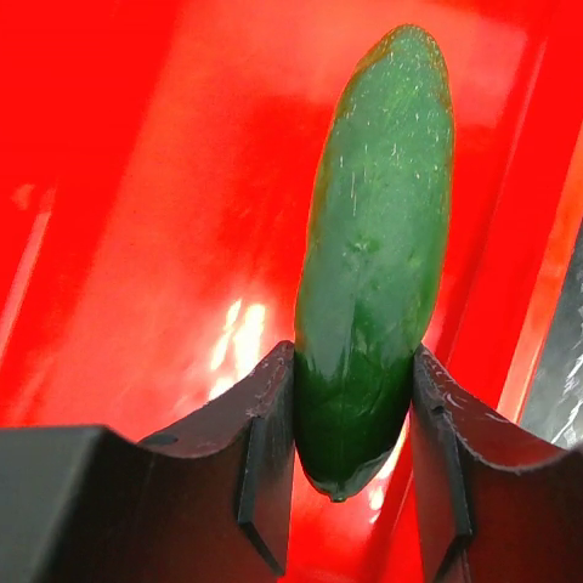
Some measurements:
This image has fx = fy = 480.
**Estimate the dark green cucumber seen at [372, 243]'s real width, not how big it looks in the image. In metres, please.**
0.036 metres

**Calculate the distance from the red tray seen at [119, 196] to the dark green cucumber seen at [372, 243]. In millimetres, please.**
224 millimetres

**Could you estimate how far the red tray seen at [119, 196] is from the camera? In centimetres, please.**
27.9 centimetres

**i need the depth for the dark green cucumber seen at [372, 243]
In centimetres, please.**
11.7 centimetres

